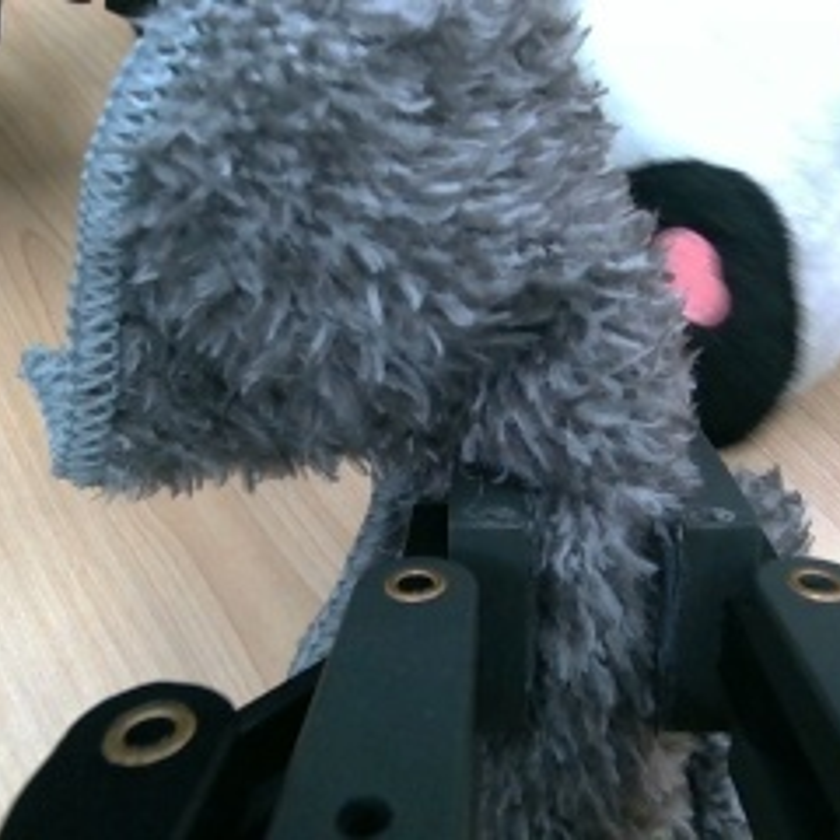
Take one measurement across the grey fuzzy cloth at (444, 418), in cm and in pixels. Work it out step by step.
True span ≈ 7.2 cm
Edge pixels: (57, 463), (687, 391)
Apparent span = √((687 − 57)² + (463 − 391)²) = 634 px
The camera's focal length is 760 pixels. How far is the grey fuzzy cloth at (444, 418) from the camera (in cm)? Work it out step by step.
Distance = focal length × true span / apparent span = 760 × 7.2 / 634 = 8.6 cm
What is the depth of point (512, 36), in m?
0.08
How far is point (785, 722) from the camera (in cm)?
6.4
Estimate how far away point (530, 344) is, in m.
0.09
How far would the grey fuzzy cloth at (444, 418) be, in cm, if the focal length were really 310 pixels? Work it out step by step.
Distance = focal length × true span / apparent span = 310 × 7.2 / 634 = 3.5 cm
